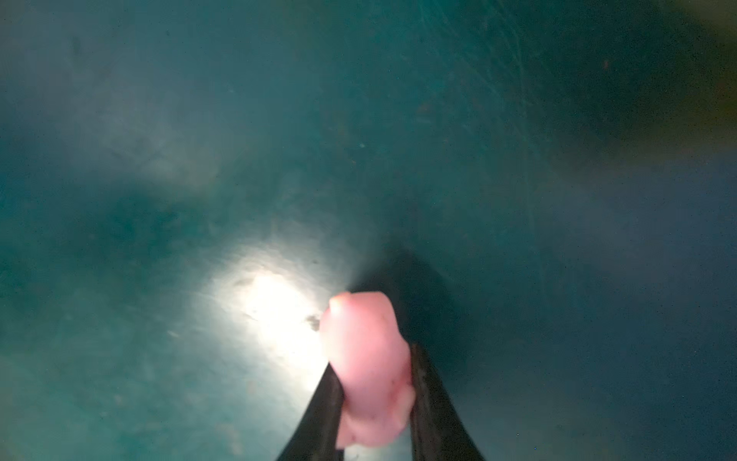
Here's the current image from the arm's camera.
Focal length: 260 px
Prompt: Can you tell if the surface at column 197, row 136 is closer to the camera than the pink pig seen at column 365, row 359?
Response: Nope

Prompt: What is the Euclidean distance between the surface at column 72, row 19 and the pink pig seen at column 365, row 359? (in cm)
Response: About 19.5cm

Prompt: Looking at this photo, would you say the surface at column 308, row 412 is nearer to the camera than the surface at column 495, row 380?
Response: Yep

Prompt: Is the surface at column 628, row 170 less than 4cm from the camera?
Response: Nope

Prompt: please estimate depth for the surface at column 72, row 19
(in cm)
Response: About 12.3cm

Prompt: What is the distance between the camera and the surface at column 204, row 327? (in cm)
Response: About 11.5cm

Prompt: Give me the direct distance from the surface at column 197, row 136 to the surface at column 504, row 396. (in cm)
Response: About 16.5cm

